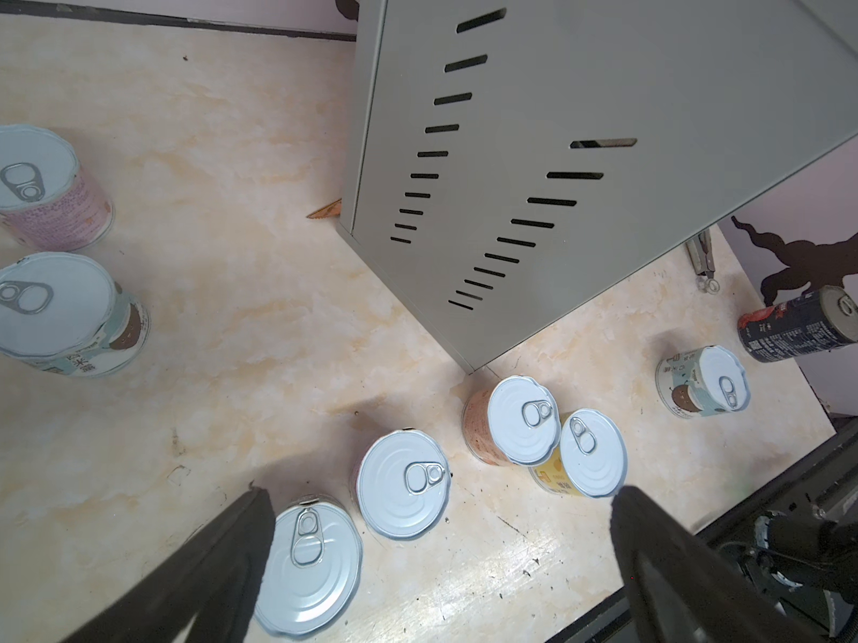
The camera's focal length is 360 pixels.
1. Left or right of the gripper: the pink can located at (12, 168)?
left
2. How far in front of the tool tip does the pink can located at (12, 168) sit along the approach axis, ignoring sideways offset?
22.8cm
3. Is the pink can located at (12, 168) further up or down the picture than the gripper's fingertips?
up
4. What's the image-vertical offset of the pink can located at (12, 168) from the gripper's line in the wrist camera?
up: 5.2cm
